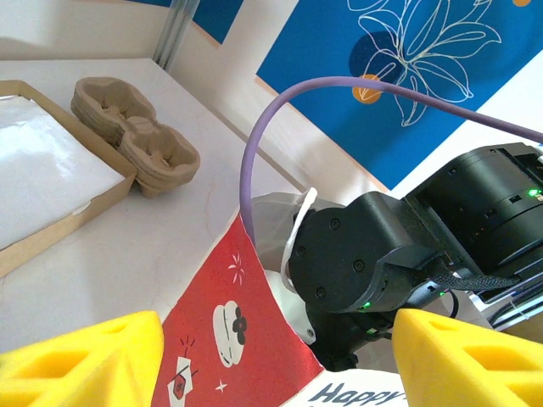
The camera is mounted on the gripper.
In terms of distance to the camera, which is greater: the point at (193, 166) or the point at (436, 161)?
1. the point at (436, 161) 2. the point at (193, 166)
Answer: 1
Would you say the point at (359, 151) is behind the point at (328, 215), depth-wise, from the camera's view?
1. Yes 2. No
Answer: 1
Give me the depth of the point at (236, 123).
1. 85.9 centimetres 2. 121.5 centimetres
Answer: 1
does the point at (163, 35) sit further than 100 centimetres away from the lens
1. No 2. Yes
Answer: 1
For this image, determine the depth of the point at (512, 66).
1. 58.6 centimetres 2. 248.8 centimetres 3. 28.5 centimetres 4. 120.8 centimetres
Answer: 1
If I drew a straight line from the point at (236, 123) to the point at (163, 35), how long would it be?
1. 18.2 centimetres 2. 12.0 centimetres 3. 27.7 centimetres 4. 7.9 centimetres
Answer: 3
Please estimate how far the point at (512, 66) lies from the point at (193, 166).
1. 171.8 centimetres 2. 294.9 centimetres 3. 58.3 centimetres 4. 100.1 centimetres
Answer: 3
